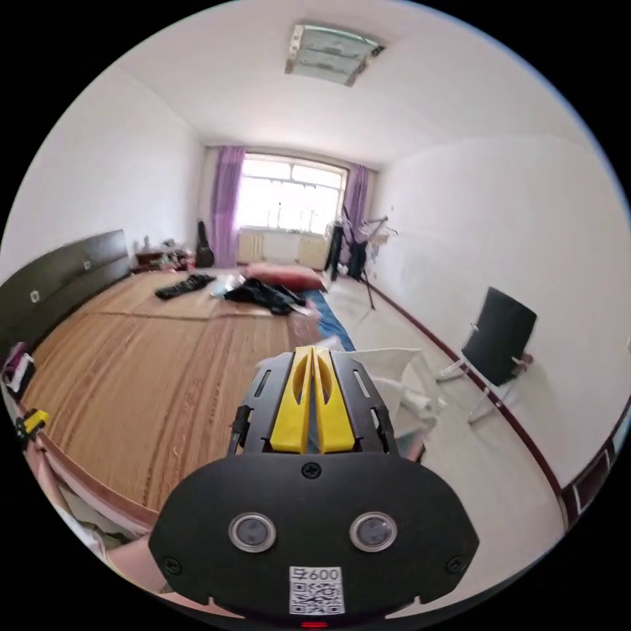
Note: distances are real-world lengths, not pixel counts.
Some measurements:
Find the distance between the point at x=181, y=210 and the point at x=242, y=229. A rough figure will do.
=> roughly 183 centimetres
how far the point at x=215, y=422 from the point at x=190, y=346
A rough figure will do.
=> roughly 57 centimetres
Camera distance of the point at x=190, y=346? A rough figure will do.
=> roughly 96 centimetres
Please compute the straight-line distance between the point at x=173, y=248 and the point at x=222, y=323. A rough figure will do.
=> roughly 258 centimetres
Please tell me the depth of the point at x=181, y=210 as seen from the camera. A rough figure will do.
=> roughly 317 centimetres
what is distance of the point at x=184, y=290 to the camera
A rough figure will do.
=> roughly 154 centimetres
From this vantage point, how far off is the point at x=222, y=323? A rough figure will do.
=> roughly 119 centimetres
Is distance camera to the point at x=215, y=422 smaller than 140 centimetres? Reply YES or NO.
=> YES
